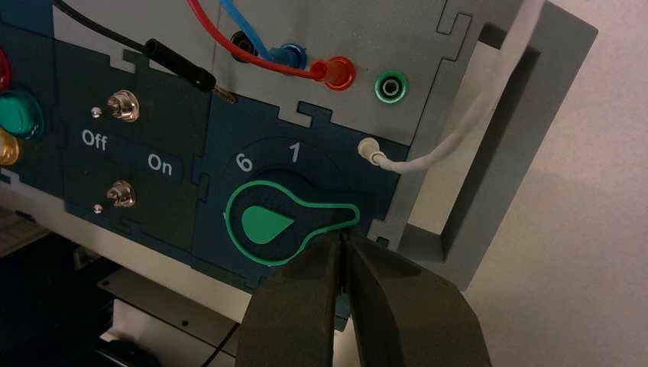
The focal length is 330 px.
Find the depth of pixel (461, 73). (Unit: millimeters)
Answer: Roughly 128 millimeters
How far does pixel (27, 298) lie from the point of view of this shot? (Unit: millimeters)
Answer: Roughly 388 millimeters
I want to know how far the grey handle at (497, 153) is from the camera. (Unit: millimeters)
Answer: Roughly 133 millimeters
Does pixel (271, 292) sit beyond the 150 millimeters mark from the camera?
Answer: No
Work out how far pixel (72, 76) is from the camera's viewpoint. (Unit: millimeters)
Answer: Roughly 181 millimeters
